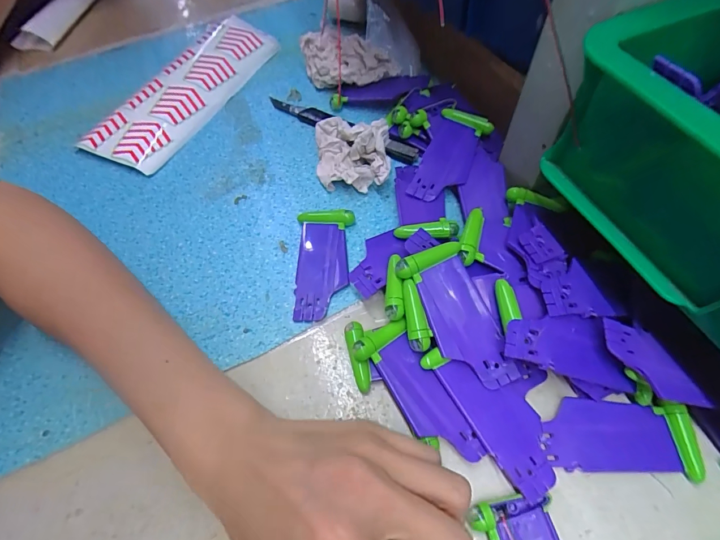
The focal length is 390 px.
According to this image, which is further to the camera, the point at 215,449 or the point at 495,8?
the point at 495,8

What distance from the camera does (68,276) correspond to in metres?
0.227

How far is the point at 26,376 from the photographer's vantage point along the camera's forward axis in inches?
9.92

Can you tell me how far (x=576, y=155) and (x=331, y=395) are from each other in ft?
0.666

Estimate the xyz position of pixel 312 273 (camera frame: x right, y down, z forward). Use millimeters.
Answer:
(-35, 2, 282)

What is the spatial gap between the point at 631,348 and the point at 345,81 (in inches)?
12.49

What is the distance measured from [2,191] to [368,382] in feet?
0.896

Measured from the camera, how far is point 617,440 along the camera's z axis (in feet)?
0.706

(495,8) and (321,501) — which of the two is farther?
(495,8)

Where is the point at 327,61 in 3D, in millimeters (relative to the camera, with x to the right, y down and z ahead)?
(-31, -195, 363)

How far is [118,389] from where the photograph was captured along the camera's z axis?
0.693 ft

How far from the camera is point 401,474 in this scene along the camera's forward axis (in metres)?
0.175

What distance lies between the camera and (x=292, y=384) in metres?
0.246

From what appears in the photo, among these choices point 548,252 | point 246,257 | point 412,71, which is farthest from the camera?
point 412,71

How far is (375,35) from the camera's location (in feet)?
1.235

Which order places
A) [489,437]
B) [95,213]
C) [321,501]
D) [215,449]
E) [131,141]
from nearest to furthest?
[321,501], [215,449], [489,437], [95,213], [131,141]

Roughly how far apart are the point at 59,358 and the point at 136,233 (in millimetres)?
105

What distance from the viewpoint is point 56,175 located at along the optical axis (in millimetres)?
346

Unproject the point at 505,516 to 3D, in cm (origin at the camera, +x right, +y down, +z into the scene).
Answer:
(7.5, 12.7, 20.0)

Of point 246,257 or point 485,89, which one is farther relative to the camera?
point 485,89

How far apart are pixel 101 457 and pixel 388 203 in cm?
25.5

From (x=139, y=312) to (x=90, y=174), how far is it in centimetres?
19.8

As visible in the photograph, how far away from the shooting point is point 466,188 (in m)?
0.301
